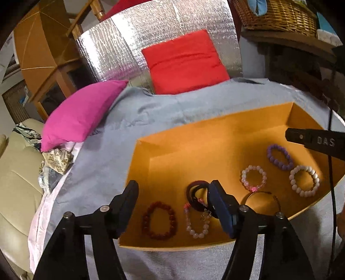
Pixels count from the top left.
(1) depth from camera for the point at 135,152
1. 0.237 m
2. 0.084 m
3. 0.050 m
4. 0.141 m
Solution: 1.
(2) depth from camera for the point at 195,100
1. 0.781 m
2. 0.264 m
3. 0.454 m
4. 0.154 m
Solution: 3.
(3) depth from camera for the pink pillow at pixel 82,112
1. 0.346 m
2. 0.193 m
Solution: 1.
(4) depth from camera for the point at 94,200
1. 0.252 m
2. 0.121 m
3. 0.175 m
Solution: 1.
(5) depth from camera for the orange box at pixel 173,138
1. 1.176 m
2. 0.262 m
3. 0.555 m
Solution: 2.
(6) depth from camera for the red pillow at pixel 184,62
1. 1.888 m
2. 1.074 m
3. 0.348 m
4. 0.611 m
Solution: 4.
